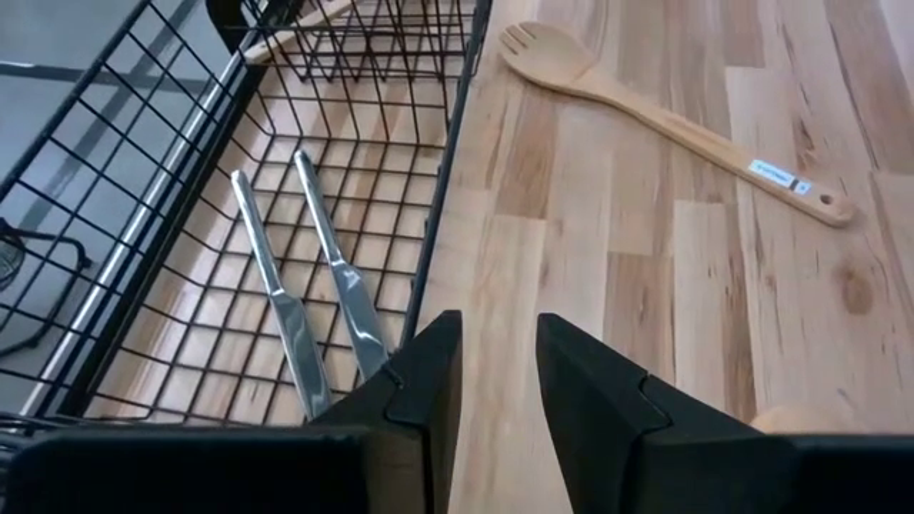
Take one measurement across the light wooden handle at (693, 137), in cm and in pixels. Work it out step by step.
Real size ≈ 22.0 cm
Edge pixels: (577, 79), (852, 217)
Size in the image = √((852 − 577)² + (217 − 79)²) = 308 px
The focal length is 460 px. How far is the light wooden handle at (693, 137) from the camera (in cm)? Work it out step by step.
Depth = focal length × real size / size in the image = 460 × 22.0 / 308 = 32.9 cm
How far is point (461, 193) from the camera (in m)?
0.35
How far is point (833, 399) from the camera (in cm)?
26.0
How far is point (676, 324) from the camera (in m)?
0.29
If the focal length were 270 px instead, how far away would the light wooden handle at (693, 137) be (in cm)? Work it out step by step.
Depth = focal length × real size / size in the image = 270 × 22.0 / 308 = 19.3 cm
